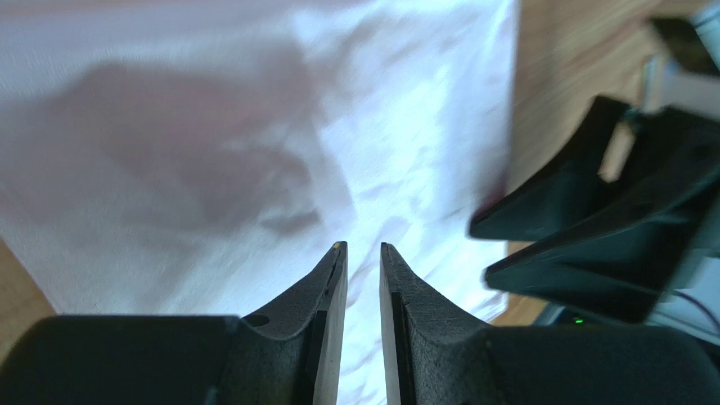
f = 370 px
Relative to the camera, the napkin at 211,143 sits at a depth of 13 cm.
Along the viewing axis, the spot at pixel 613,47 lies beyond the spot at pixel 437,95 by 15 cm.
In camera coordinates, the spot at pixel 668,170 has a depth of 17 cm.
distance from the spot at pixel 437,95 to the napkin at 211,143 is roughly 13 cm
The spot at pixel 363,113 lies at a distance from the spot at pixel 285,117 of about 4 cm.
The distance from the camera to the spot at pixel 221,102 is 13 cm.
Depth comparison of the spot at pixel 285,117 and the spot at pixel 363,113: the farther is the spot at pixel 363,113.
